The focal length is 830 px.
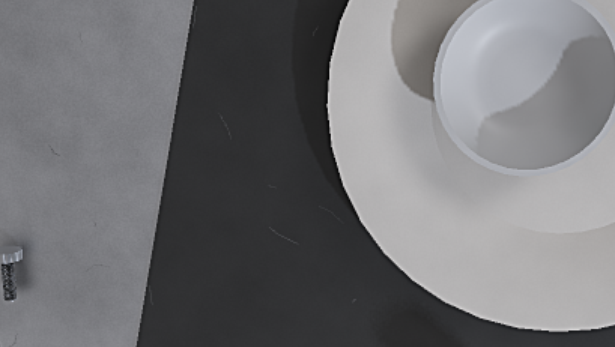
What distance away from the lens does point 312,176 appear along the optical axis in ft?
1.336

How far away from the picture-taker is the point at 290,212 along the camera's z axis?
0.413m

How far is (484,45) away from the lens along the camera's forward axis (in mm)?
371

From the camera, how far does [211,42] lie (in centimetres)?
39.9

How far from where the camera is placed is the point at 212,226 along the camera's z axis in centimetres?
42.1

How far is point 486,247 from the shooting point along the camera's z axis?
1.289ft

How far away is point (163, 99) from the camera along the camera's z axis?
1.347 feet
